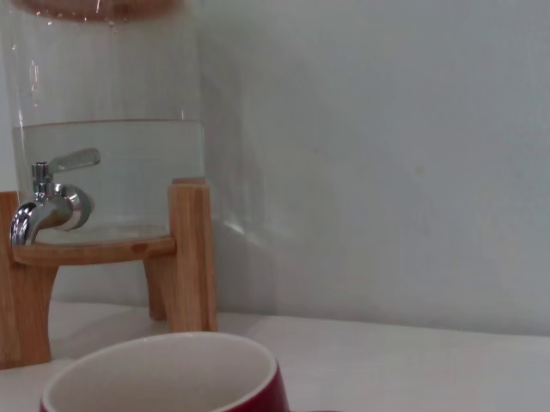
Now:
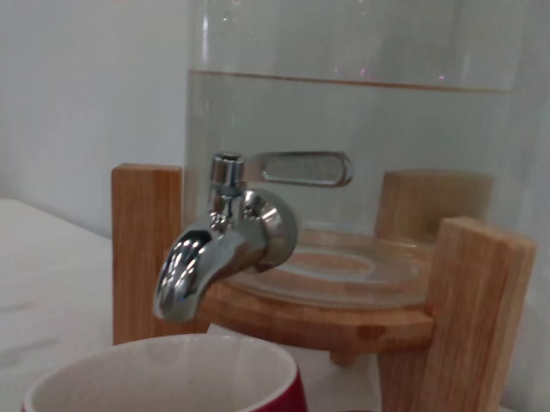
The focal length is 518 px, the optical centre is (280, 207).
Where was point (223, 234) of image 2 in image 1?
[43, 203]
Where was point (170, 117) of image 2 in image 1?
[5, 180]
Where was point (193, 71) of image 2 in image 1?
[16, 128]
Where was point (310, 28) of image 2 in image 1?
[78, 97]
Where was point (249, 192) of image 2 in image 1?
[58, 184]
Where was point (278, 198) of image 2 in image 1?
[76, 187]
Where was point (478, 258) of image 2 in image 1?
[184, 198]
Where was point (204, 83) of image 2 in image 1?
[23, 133]
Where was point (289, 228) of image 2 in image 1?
[84, 202]
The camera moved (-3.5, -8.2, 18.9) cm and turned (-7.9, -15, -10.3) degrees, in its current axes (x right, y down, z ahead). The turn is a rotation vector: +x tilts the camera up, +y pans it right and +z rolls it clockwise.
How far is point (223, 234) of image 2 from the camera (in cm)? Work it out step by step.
In image 1: (43, 203)
Lens distortion: small
Corrected for the turn = (43, 203) rotated by (7.9, 15, 10.3) degrees = (200, 106)
Disparity in y = 106 - 234 = -128 px
Pixels from centre = 106 - 207 = -101 px
Depth = (focal length · move down - pixels from centre · move ahead) / disparity = (518 · (-8.2) - (-101) · 18.9) / (-128) = (-4247.6 - (-1908.9)) / (-128) = -2338.7 / (-128) = 18.3 cm
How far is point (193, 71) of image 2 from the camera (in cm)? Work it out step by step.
In image 1: (16, 128)
Lens distortion: small
Corrected for the turn = (16, 128) rotated by (7.9, 15, 10.3) degrees = (186, 31)
Disparity in y = 31 - 71 = -40 px
Pixels from centre = 31 - 207 = -176 px
Depth = (focal length · move down - pixels from centre · move ahead) / disparity = (518 · (-8.2) - (-176) · 18.9) / (-40) = (-4247.6 - (-3326.4)) / (-40) = -921.2 / (-40) = 23.0 cm
